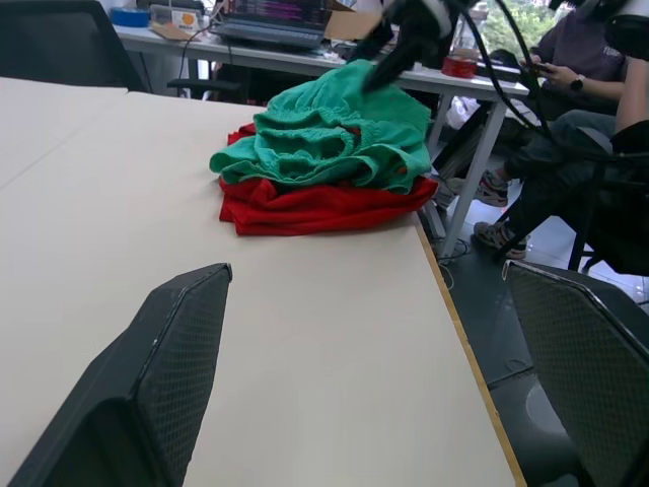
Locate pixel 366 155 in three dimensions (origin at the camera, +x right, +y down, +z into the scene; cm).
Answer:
(4.1, -8.2, 37.7)

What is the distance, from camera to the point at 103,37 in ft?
3.15

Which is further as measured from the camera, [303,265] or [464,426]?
[303,265]

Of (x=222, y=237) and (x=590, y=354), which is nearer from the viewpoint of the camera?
(x=590, y=354)

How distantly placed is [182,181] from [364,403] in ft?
0.96

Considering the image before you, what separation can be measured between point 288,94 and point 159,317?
1.497 ft

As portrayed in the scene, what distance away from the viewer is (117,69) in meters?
0.99

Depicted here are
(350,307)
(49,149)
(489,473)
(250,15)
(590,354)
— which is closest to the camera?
(590,354)

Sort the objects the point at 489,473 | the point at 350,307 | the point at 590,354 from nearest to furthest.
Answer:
the point at 590,354 → the point at 489,473 → the point at 350,307

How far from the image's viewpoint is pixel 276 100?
1.580 feet

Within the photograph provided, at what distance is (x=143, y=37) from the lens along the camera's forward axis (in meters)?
1.07

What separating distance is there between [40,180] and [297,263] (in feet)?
0.86

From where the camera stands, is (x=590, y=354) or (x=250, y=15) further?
(x=250, y=15)

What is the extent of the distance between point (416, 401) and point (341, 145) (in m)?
0.26

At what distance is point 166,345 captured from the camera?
0.210 feet

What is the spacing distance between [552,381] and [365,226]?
0.29 m

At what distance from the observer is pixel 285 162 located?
0.38 m

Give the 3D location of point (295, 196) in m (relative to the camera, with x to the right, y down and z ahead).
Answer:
(-0.025, -0.041, 0.357)

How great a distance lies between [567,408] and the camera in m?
0.08

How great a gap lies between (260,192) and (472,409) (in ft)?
0.76

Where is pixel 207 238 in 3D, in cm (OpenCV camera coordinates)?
(-9.6, -0.3, 33.2)

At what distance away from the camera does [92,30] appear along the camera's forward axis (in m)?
0.95

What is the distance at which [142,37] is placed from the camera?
1.07 meters
